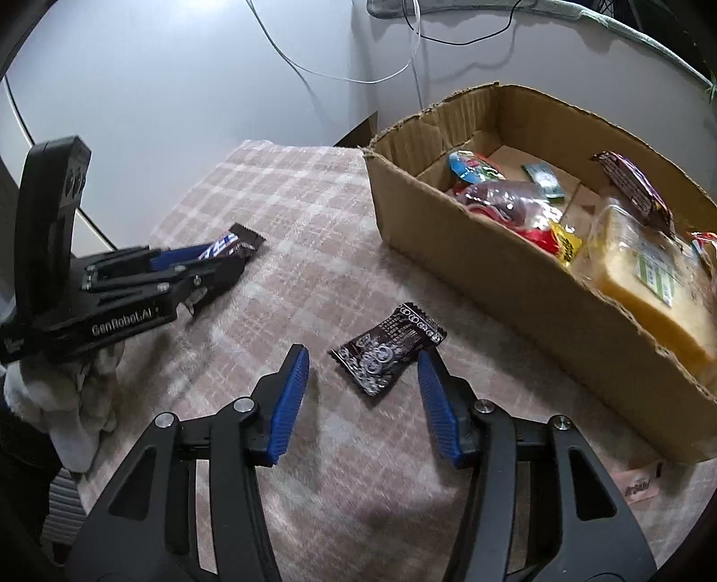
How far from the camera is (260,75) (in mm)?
313

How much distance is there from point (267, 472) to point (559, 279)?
0.476 ft

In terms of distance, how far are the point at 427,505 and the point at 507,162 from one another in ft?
0.77

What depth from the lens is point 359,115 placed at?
22.03 inches

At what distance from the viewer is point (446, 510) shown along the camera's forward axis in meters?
0.08

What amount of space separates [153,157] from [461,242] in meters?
0.35

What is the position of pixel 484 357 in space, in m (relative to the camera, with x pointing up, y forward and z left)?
(-0.035, 0.119, -0.059)

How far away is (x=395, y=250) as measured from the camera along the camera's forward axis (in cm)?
16.4

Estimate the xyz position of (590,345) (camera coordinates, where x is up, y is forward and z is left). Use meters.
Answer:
(-0.023, 0.074, -0.085)

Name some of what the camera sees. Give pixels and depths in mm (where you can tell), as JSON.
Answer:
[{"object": "yellow sachet", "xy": [565, 242], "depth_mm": 125}, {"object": "cardboard box", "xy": [493, 269], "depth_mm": 97}, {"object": "dark wrapped bar", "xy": [632, 184]}, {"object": "small black candy packet", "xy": [388, 354], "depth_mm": 124}]

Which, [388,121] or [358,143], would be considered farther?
[358,143]

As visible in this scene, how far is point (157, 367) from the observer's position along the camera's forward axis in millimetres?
149

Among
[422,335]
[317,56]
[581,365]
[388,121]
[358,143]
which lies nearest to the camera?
[581,365]

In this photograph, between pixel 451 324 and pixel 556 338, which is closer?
pixel 556 338

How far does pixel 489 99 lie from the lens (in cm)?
16.6

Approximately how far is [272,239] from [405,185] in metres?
0.12

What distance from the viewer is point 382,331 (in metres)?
0.13

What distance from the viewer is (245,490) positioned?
0.147 feet
